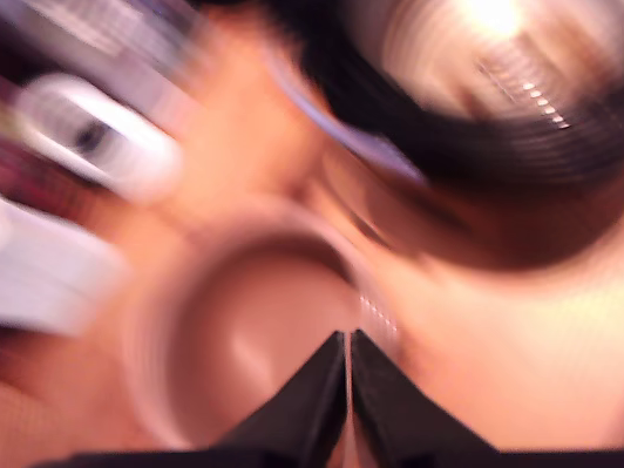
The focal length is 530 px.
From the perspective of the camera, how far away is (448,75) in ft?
1.416

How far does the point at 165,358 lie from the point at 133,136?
268mm

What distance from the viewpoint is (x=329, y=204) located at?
0.470m

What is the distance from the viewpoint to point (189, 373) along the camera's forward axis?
16.53 inches

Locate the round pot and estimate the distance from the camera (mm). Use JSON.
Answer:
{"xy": [241, 341], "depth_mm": 451}

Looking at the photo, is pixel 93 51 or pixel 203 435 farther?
pixel 93 51

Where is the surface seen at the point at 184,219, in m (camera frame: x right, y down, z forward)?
(-0.126, -0.014, 0.531)

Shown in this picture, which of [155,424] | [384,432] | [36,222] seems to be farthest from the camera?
[36,222]

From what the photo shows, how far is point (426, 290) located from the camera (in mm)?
413

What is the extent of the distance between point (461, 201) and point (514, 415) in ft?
0.535

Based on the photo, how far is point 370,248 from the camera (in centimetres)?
44.2

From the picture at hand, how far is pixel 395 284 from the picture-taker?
424mm

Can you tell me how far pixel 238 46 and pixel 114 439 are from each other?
1.341ft

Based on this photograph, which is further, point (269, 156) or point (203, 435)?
point (269, 156)

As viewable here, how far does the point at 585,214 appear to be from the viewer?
38.4 centimetres

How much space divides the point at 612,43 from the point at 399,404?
0.401 m

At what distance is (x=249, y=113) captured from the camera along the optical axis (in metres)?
0.539

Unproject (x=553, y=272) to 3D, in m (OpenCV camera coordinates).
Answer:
(0.174, 0.028, 0.381)
